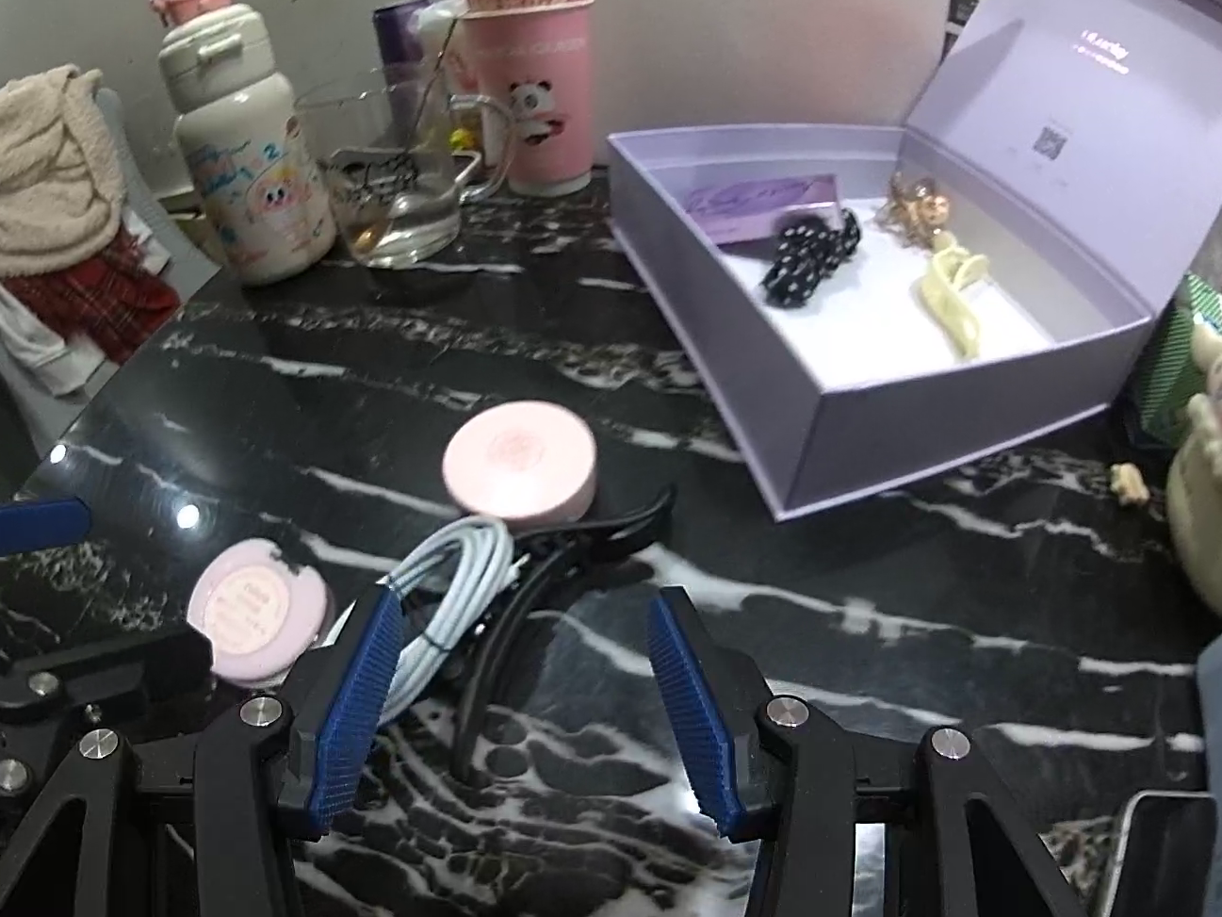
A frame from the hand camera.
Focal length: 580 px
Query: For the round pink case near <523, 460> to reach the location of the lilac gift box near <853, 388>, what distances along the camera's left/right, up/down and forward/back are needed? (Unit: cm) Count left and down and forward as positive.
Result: -9.1, -2.1, -4.6
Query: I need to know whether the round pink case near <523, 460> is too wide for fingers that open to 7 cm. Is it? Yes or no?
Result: No
